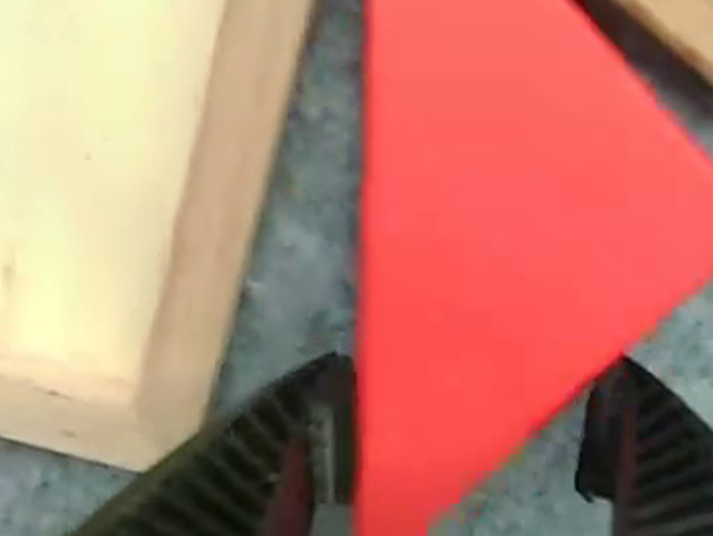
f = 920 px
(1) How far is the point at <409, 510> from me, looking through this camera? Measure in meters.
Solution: 0.116
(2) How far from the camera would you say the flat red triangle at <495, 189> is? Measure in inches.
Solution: 4.1
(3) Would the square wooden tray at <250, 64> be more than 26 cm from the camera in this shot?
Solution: no
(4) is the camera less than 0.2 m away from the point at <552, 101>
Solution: yes
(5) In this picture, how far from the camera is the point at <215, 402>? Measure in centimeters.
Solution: 13.7
